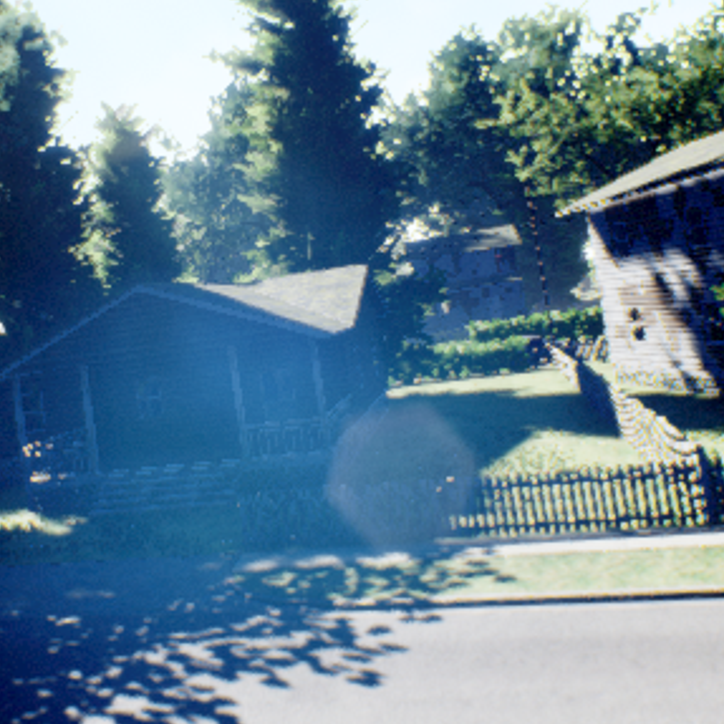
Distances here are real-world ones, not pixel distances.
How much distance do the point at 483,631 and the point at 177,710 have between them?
476 centimetres

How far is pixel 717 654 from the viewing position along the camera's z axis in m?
12.0

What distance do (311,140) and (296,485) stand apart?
65.3 feet

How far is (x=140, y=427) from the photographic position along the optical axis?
3005 cm

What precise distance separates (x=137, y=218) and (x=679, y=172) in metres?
26.4

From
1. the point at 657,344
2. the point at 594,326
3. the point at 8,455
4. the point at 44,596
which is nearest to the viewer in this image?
the point at 44,596

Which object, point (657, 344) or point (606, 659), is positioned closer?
point (606, 659)

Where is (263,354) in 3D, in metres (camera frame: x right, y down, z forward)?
(-3.68, -0.35, 29.16)

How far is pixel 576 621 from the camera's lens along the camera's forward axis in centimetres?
1344

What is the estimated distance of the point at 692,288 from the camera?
3204 centimetres

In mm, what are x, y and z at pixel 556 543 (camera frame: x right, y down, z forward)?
(3565, 3373, 16870)

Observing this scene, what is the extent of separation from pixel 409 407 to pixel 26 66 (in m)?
22.8

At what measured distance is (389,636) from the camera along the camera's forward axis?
44.1ft

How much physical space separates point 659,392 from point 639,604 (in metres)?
22.2

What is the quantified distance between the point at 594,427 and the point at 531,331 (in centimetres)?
3633

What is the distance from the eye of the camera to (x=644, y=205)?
3379 cm

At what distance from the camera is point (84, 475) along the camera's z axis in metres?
25.0

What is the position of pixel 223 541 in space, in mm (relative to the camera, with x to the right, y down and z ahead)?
(-3422, 4204, 19626)

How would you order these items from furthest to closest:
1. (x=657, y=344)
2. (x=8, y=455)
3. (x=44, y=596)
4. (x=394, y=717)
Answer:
1. (x=657, y=344)
2. (x=8, y=455)
3. (x=44, y=596)
4. (x=394, y=717)

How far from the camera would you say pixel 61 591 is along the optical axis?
17.0 m

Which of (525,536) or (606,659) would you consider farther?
(525,536)

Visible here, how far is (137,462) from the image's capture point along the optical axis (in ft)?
87.2

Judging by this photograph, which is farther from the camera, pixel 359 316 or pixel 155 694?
pixel 359 316
